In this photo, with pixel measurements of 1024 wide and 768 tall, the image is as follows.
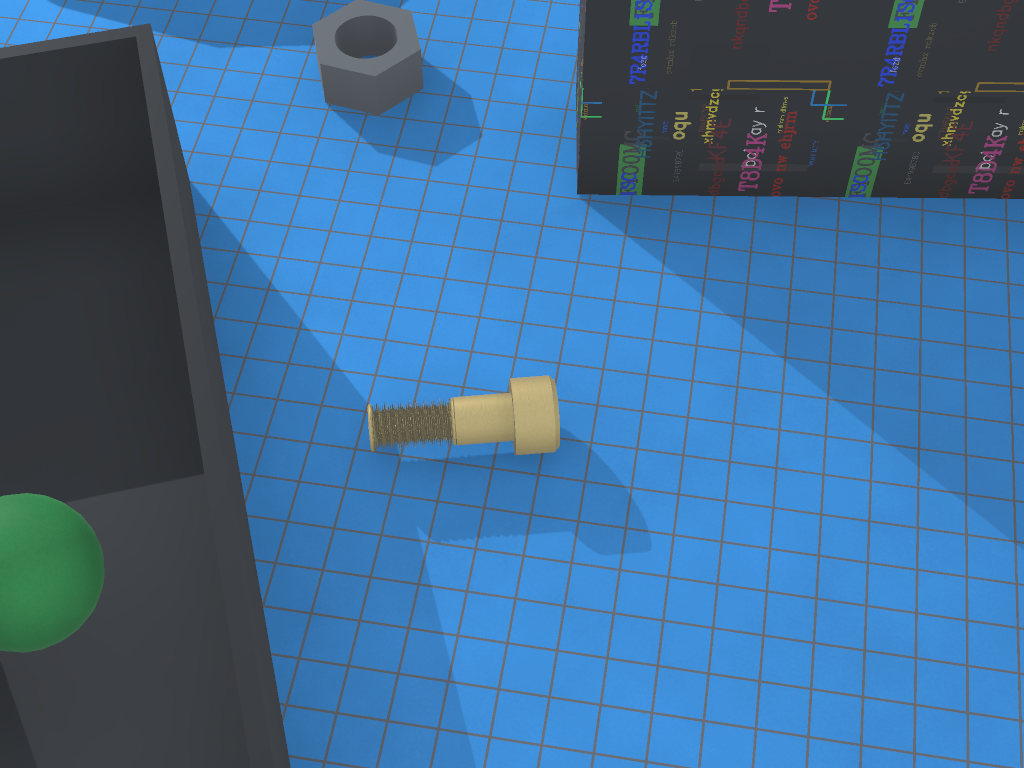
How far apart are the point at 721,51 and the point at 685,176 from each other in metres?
0.060

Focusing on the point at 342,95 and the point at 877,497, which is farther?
the point at 342,95

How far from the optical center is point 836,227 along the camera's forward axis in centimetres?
55.6

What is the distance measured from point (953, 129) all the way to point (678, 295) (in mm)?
111

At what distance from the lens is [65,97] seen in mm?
519

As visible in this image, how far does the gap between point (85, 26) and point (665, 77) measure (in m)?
0.249

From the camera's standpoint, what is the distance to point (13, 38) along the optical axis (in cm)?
61.5

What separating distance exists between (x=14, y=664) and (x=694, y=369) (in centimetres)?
23.5

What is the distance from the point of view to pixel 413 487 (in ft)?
1.613

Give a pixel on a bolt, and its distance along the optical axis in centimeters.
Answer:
(477, 419), 48.4 centimeters

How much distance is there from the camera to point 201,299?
47.3 centimetres

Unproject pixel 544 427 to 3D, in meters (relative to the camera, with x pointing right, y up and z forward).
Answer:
(0.010, -0.014, 0.481)

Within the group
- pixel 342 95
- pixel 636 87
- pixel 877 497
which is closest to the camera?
pixel 877 497

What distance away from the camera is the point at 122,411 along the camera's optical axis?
1.659 feet

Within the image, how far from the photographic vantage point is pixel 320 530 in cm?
48.3

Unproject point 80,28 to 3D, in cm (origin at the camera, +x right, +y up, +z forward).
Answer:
(-17.4, 14.3, 61.9)

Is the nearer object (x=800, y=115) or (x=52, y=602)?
(x=52, y=602)

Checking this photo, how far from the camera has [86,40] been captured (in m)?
0.505
